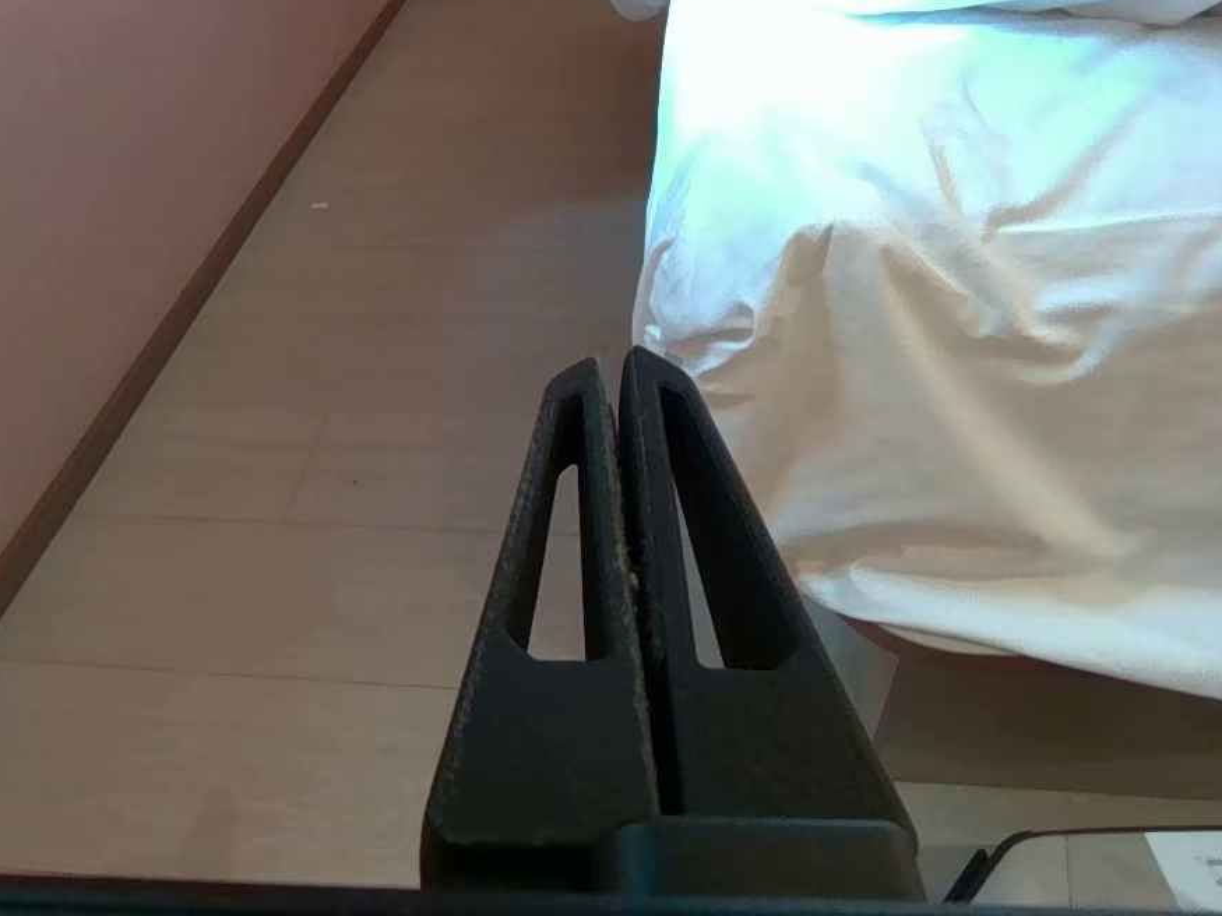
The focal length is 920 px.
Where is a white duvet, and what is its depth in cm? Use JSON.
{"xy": [1031, 292], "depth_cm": 42.3}
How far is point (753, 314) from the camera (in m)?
0.43
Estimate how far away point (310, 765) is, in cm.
79.6
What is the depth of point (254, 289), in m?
1.37
